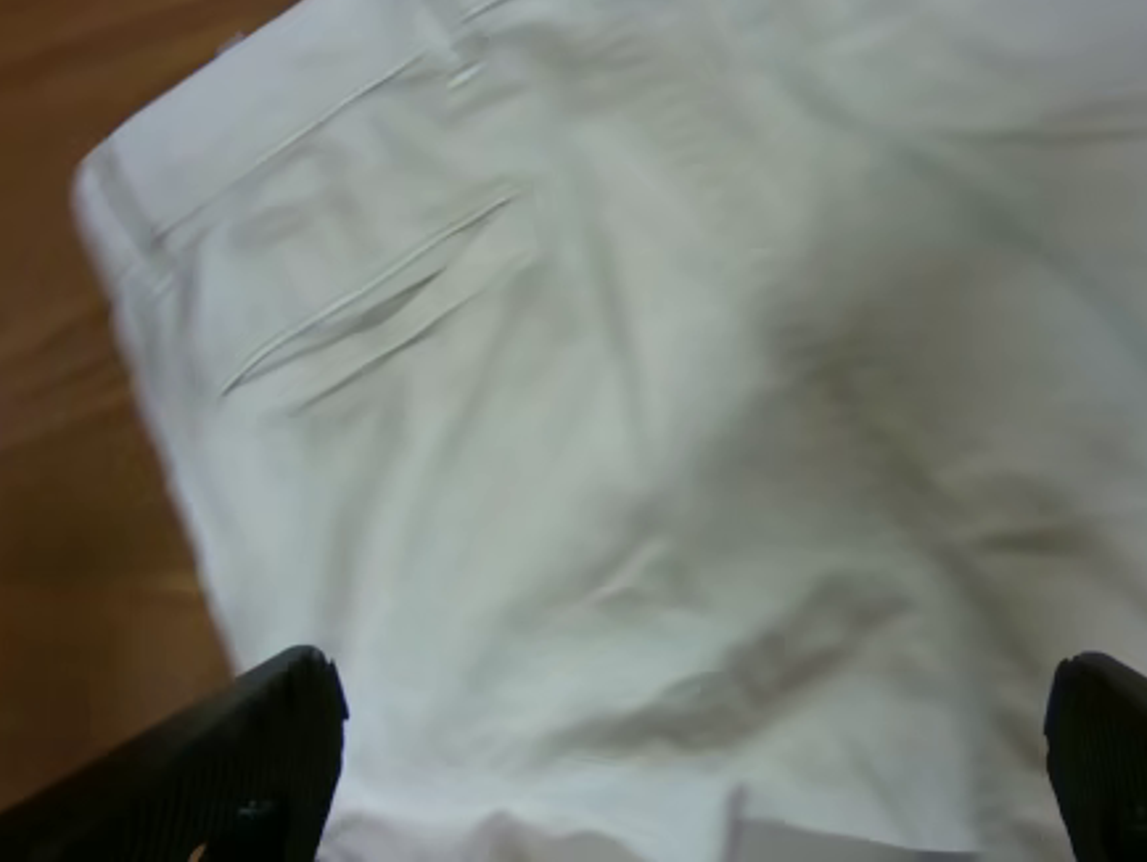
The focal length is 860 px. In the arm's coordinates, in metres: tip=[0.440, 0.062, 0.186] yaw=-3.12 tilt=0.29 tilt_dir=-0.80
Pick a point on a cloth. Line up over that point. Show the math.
Cloth: pixel (825, 310)
Going straight down, the gripper lands at: (816, 367)
Offset right in the picture ~ 0.002 m
Offset up in the picture ~ 0.019 m
Picture right, in the arm's axes = (cos(yaw), sin(yaw)) = (cos(-3.12), sin(-3.12)) = (-1.000, -0.022)
Picture up, in the arm's axes = (-sin(yaw), cos(yaw)) = (0.022, -1.000)
Move = offset right * picture right + offset up * picture up = 0.002 * (-1.000, -0.022) + 0.019 * (0.022, -1.000) = (-0.002, -0.019) m
Target = tip + move = (0.440, 0.062) + (-0.002, -0.019) = (0.438, 0.043) m
Distance to move = sqrt((-0.002)**2 + (-0.019)**2) = 0.019 m
Lined up before moving (within 0.02 m)? 0.019 < 0.02, so yes
